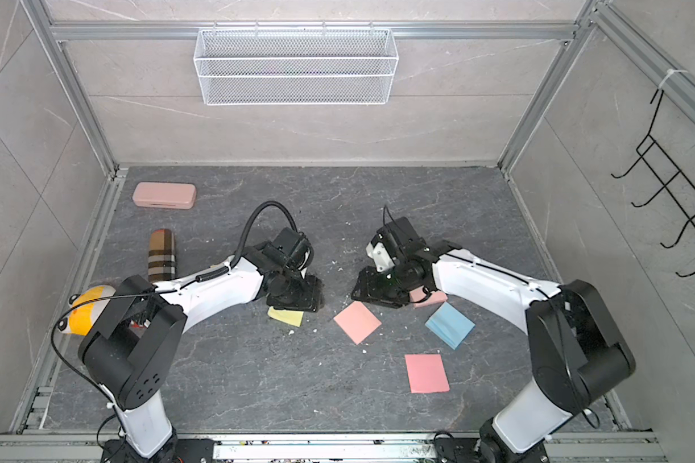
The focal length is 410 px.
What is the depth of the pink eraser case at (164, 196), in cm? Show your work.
Physical size ≈ 17.5 cm
Edges: (132, 196), (196, 196)
Apparent size = 196 - 132 = 64 px
Distance = focal length * physical size / apparent size = 410 * 17.5 / 64 = 112.1 cm
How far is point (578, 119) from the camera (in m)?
0.99
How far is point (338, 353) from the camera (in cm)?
88.0
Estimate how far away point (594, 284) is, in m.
0.94
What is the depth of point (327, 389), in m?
0.83
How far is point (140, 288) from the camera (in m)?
0.50
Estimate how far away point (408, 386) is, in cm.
83.6
